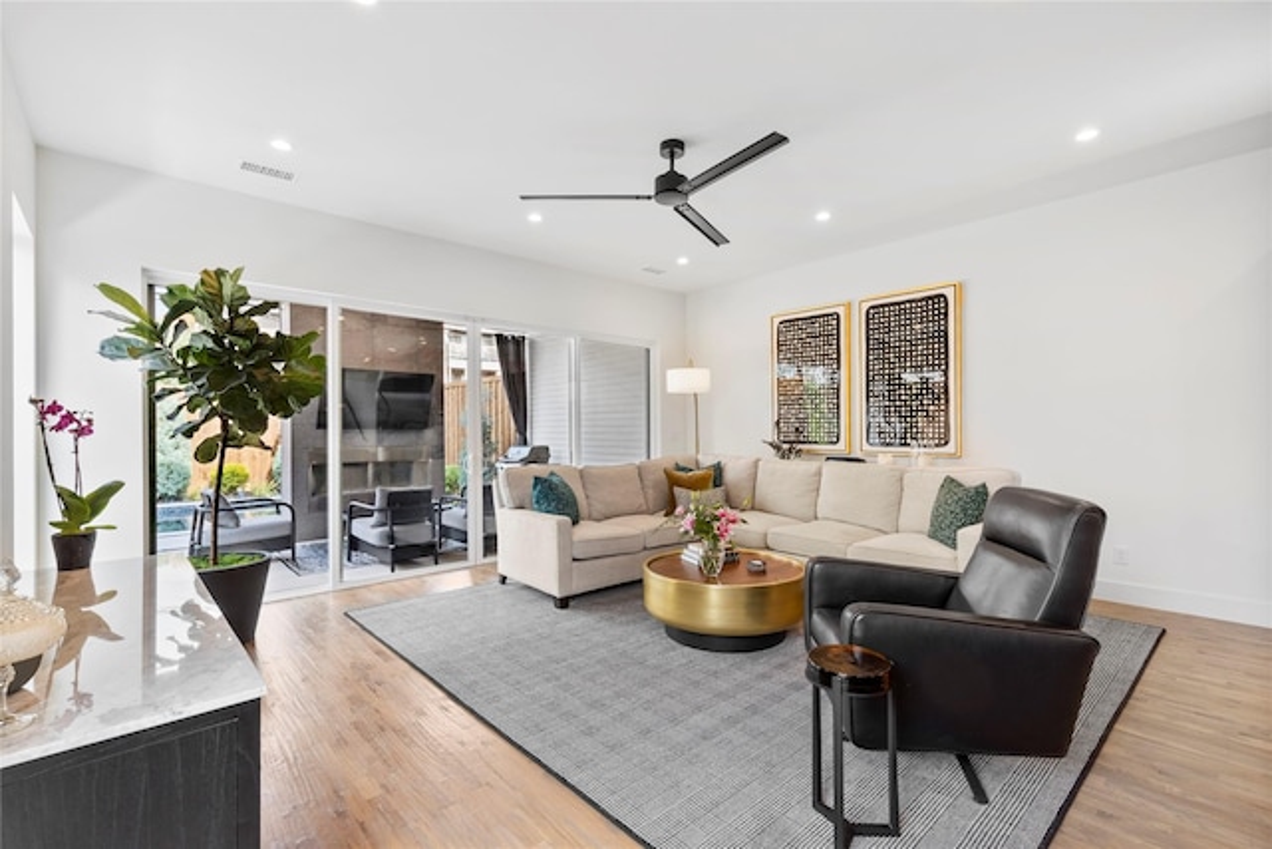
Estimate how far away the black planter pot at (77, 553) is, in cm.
221.9
